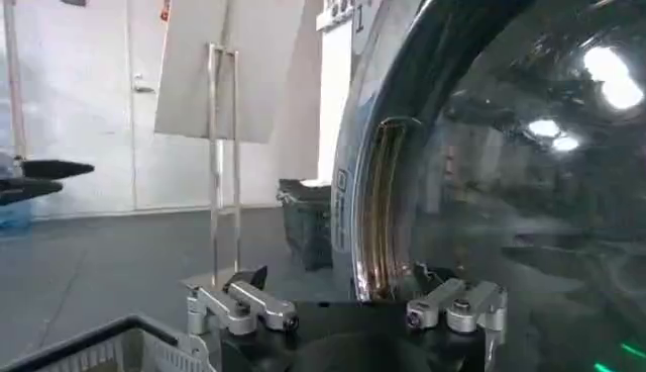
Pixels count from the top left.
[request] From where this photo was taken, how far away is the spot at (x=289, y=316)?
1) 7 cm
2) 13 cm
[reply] 2
